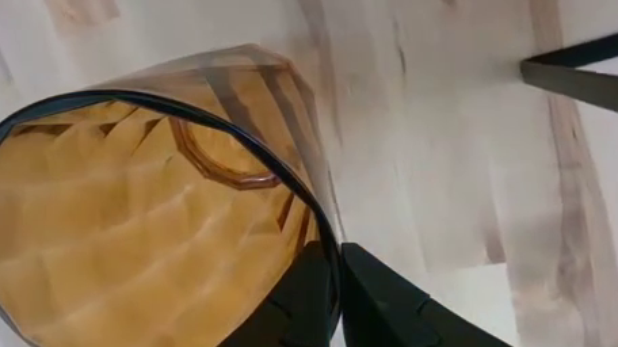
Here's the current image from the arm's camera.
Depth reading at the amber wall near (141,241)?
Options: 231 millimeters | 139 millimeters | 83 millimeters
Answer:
139 millimeters
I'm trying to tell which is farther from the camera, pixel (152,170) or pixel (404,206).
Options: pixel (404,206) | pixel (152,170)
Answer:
pixel (404,206)
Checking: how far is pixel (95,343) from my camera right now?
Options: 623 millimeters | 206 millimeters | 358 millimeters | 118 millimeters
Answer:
118 millimeters
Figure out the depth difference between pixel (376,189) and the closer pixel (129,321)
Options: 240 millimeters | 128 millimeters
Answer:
128 millimeters
